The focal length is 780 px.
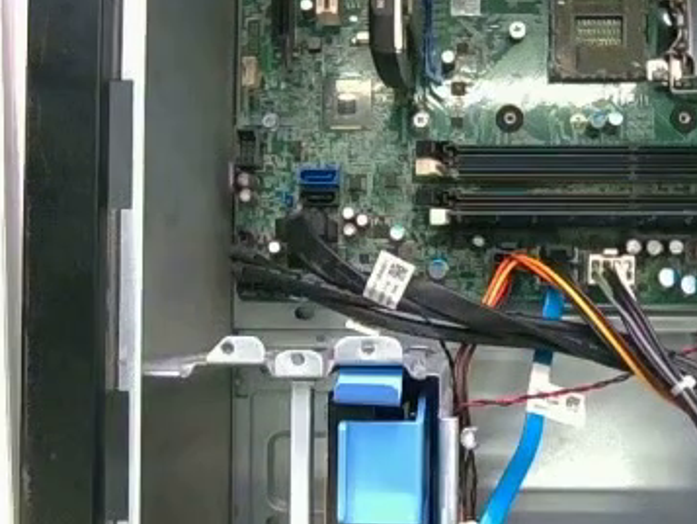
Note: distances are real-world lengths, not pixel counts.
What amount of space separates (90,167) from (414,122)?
0.176 meters

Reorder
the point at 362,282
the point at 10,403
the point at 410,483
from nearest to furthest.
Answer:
the point at 410,483
the point at 362,282
the point at 10,403

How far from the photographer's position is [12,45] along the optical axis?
389 mm

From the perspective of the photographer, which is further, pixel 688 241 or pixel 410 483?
pixel 688 241

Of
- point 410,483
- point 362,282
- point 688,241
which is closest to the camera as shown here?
point 410,483

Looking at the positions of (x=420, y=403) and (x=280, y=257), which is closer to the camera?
(x=420, y=403)

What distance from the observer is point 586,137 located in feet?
1.076

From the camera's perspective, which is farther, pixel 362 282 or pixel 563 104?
pixel 563 104

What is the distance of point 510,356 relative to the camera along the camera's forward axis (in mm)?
342

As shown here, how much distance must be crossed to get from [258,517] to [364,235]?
0.448 ft

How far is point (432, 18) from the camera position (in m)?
0.337

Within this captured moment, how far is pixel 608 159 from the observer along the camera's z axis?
1.045ft

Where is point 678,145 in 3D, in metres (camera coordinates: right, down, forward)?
(0.139, -0.049, 0.317)

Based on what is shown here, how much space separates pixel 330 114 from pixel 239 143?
1.64 inches

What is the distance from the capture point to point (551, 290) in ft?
0.960

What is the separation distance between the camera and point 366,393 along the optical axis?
19.1cm

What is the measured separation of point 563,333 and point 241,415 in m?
0.157

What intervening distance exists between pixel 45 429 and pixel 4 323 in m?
0.213

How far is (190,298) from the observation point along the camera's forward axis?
0.916 ft

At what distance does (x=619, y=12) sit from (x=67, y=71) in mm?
236

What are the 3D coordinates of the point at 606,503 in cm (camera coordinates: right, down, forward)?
(11.5, 10.8, 33.3)

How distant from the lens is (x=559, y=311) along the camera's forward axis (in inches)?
11.37

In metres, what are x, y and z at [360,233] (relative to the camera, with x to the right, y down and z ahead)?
(0.006, -0.012, 0.338)
